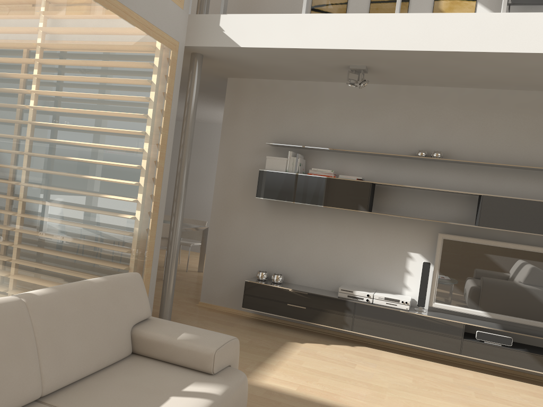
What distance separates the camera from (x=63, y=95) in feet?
10.3

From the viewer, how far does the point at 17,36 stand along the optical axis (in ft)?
9.01

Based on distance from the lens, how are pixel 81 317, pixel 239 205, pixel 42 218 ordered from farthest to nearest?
pixel 239 205, pixel 42 218, pixel 81 317

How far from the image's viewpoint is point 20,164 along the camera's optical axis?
9.44 feet

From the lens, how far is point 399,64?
4.17m

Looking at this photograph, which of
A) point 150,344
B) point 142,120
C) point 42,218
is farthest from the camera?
point 142,120

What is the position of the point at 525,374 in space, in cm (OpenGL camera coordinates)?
(239, -161, -442)

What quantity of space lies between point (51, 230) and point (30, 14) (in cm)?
137

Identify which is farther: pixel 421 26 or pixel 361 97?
pixel 361 97

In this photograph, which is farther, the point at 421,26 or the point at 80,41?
the point at 421,26

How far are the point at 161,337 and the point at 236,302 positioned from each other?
9.38 ft

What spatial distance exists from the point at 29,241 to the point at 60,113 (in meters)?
0.86

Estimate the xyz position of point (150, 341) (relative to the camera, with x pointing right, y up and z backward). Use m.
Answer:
(-0.66, -0.76, -2.59)

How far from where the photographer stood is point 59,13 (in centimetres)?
301

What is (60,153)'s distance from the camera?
10.4ft

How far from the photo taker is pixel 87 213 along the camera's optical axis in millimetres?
3487

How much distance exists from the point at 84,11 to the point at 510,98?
382 cm

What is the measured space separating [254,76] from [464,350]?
3.53 m

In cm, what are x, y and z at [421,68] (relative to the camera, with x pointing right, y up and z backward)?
(134, 121, -421)

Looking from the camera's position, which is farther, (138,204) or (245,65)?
(245,65)

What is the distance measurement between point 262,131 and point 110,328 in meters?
3.34

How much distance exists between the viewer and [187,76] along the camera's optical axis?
225 inches

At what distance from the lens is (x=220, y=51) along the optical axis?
4.48 m
